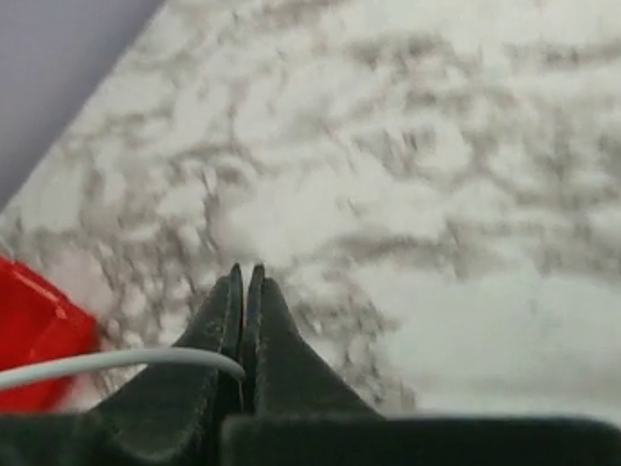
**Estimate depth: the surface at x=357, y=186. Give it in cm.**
49.2 cm.

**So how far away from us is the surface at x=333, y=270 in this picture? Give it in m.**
0.460 m.

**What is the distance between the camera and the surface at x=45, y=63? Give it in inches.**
30.7 in.

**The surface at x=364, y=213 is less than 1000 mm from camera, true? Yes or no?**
Yes.

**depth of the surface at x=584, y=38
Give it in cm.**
46.2 cm.

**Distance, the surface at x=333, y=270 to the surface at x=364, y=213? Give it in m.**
0.045 m.

